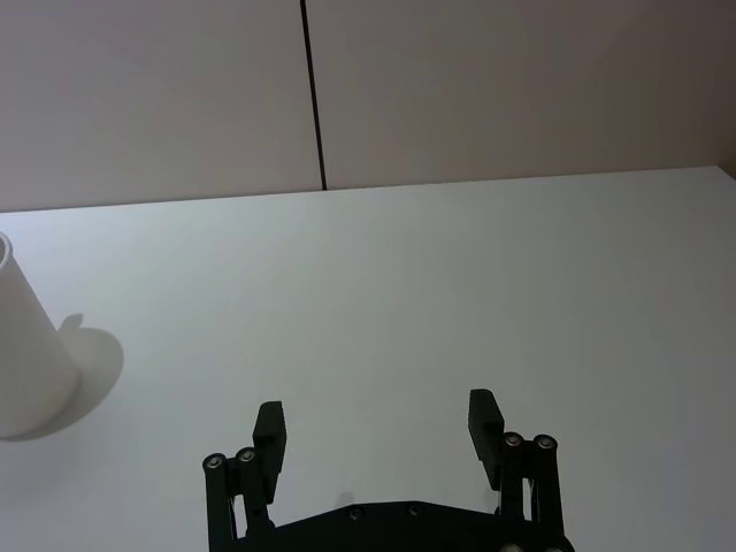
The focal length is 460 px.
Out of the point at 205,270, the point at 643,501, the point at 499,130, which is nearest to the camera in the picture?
the point at 643,501

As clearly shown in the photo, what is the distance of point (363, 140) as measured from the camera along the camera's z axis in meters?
0.450

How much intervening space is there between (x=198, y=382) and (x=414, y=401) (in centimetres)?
14.5

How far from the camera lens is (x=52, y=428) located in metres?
0.282

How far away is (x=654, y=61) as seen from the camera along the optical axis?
0.421 meters

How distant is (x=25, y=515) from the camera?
246 mm

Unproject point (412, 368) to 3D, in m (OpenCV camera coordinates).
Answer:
(0.030, 0.064, 0.311)

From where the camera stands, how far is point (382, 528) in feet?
0.333

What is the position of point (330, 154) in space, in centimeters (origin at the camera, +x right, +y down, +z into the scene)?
(-3.8, -12.1, 45.7)

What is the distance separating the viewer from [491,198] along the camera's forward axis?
1.503 ft

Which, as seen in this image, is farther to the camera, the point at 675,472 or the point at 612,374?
the point at 612,374

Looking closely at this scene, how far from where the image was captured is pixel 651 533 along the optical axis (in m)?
0.237

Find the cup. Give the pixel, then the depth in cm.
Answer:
(23, 358), 24.9 cm

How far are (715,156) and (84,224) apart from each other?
671 millimetres

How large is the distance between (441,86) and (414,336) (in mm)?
240

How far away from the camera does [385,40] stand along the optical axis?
39.0 centimetres

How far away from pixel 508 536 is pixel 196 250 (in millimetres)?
371

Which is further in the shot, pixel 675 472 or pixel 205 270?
pixel 205 270
